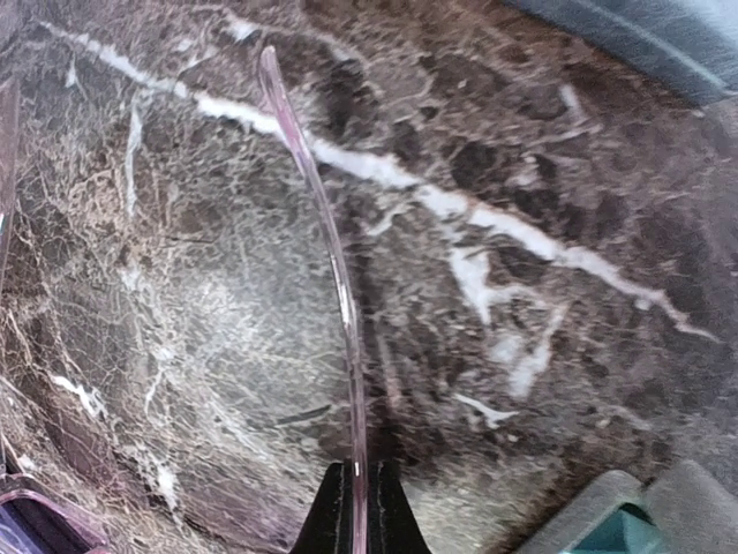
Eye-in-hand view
the surface at column 272, row 523 distance from viewpoint: 11.1cm
the surface at column 457, row 438 distance from viewpoint: 10.0cm
the surface at column 314, row 448 depth value: 10.6cm
estimated depth of the surface at column 625, row 266: 9.0cm
depth at the surface at column 128, row 374: 11.2cm
the surface at column 279, row 88 depth estimate: 9.7cm
